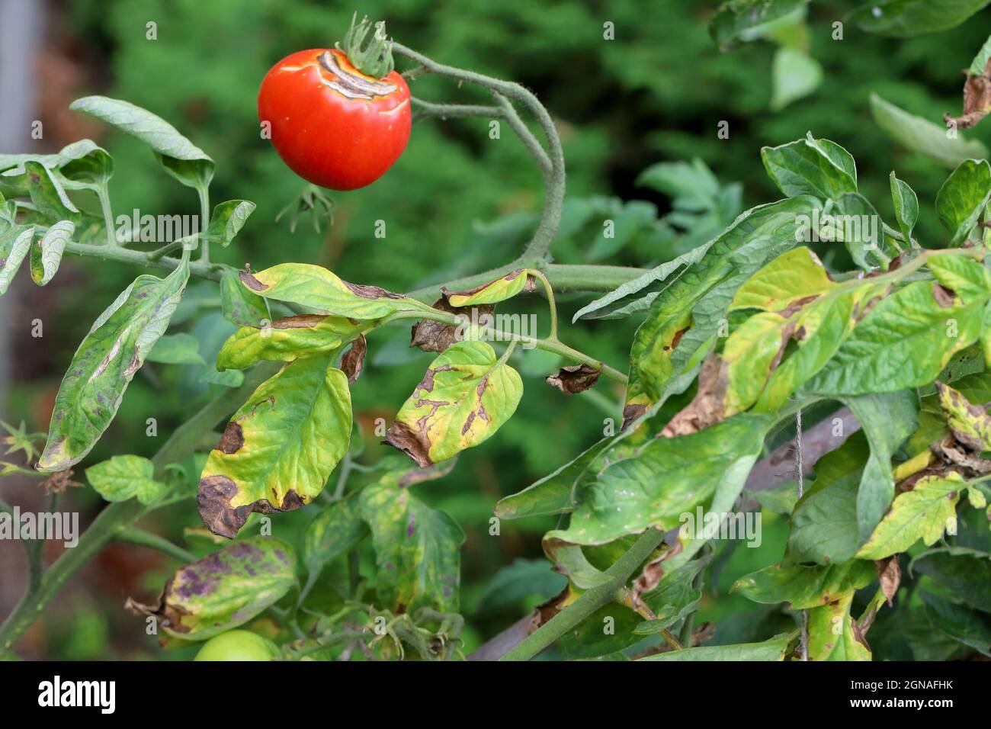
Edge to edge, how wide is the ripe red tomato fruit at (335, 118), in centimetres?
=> 6.4 cm.
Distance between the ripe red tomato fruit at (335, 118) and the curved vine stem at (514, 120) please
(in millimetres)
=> 74 mm.
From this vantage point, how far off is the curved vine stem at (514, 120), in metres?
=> 0.597 m.
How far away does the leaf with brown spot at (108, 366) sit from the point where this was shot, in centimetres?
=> 50.8 cm.
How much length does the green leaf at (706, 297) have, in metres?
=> 0.095 m.
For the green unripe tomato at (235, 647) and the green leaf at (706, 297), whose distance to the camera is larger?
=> The green unripe tomato.
